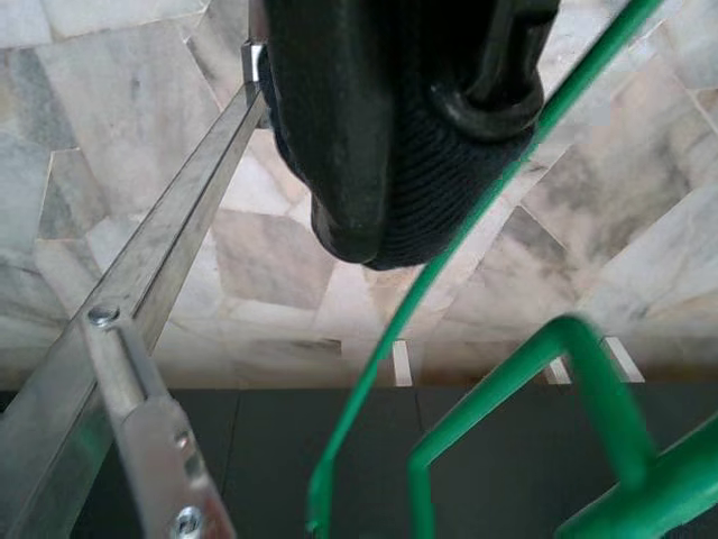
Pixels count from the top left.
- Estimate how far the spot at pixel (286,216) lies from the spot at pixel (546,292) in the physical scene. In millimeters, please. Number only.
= 636
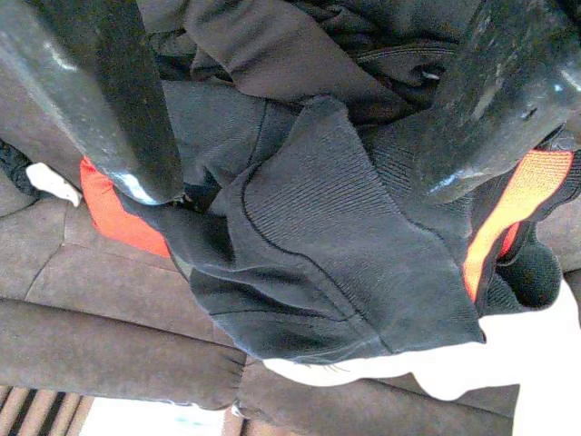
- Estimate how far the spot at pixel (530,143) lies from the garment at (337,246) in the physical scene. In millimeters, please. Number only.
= 82
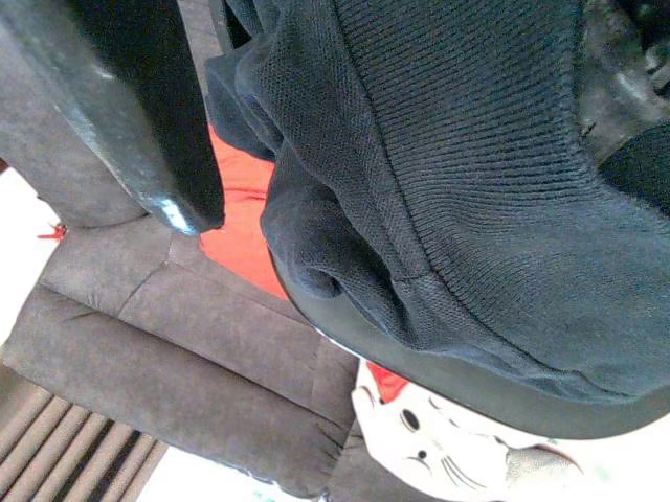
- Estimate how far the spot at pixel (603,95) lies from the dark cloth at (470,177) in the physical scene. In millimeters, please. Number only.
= 23
